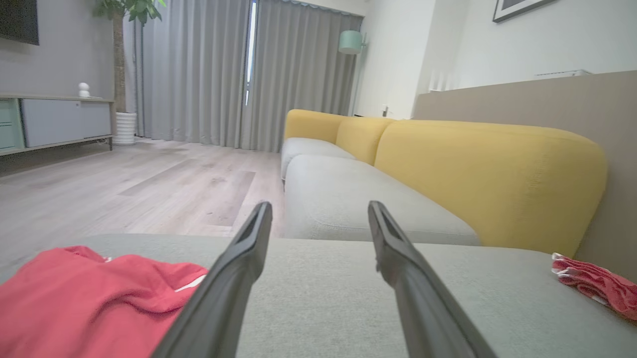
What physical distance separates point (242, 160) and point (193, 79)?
1.481 meters

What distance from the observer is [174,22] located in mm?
2979

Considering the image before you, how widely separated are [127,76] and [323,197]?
3541 millimetres

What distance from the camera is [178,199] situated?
146.1cm

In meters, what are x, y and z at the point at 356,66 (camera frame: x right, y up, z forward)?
(0.530, 1.763, 3.435)

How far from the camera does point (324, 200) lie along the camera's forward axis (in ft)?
2.485

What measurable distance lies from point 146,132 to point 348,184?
350.0 centimetres

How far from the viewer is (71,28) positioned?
2.046 meters

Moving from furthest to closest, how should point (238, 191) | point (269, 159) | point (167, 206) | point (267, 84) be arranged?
point (267, 84), point (269, 159), point (238, 191), point (167, 206)

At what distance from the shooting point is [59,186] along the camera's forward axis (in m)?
1.378

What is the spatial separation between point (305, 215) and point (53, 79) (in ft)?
9.014

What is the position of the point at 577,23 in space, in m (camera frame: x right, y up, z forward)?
(1.170, 0.758, 1.010)

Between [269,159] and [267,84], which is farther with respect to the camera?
[267,84]

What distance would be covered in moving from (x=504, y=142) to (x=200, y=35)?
364.8 cm

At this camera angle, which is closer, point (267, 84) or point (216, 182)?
point (216, 182)

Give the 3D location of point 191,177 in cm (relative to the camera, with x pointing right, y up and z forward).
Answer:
(-100.5, 9.9, 191.6)

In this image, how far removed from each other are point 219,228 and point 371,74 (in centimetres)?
247.4

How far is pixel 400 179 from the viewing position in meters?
1.345

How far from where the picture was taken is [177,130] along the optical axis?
10.968 feet

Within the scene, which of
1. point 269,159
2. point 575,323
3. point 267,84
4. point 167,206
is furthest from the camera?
point 267,84

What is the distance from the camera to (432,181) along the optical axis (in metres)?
1.064

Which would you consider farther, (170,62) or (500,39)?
(170,62)

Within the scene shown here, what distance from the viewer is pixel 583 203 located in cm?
68.2
